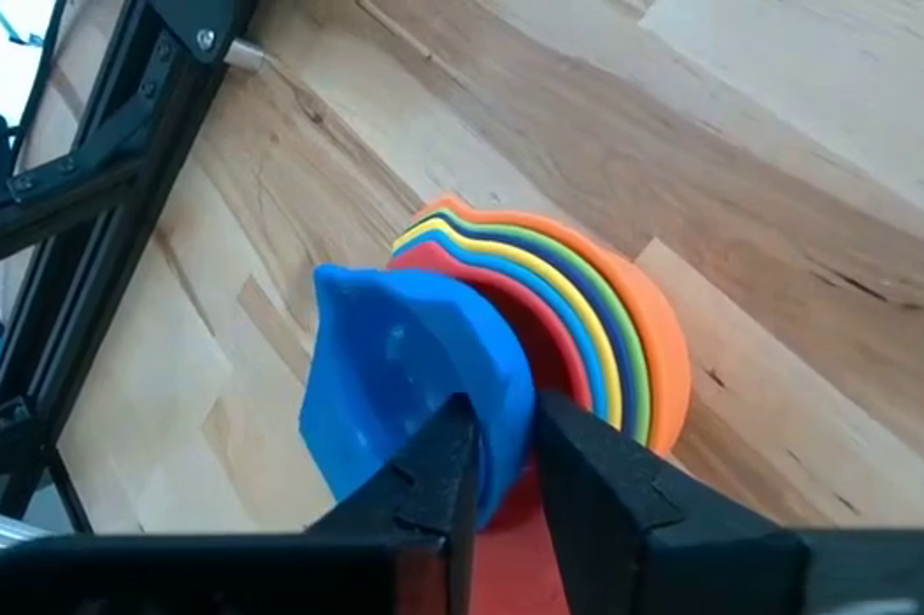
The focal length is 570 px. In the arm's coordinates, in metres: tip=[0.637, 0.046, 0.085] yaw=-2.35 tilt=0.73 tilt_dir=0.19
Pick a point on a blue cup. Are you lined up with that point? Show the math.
Blue cup: at (404, 379)
Spot straight below the gripper: (512, 412)
Error right in the image ≈ -0.028 m
Error up in the image ≈ 0.005 m
Image right, in the arm's axes = (cos(yaw), sin(yaw)) = (cos(-2.35), sin(-2.35)) = (-0.703, -0.711)
Image up, in the arm's axes = (-sin(yaw), cos(yaw)) = (0.711, -0.703)
Move = error right × image right + error up × image up = -0.028 × (-0.703, -0.711) + 0.005 × (0.711, -0.703) = (0.023, 0.016) m
Goal = tip + move = (0.637, 0.046) + (0.023, 0.016) = (0.660, 0.062) m
Length of the move = √(0.023² + 0.016²) = 0.028 m
Lined up (within 0.02 m)? 0.028 ≥ 0.02, so no
